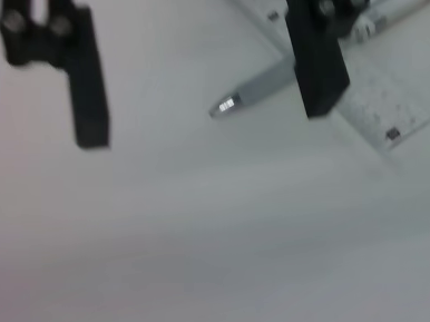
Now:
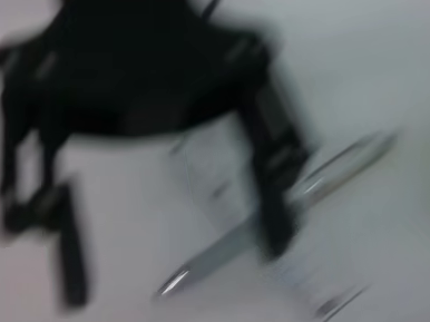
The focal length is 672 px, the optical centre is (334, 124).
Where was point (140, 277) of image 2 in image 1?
[192, 99]
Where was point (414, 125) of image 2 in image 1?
out of view
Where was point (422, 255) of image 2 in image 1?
out of view
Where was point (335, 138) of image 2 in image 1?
out of view
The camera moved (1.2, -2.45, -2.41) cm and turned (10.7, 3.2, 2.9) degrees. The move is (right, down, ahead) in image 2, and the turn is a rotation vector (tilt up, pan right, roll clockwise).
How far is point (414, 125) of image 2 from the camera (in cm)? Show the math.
In image 1: out of view, so can't triangulate
Estimated depth ≈ 37.4 cm
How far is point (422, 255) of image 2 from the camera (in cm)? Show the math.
In image 1: out of view, so can't triangulate
Estimated depth ≈ 32.5 cm
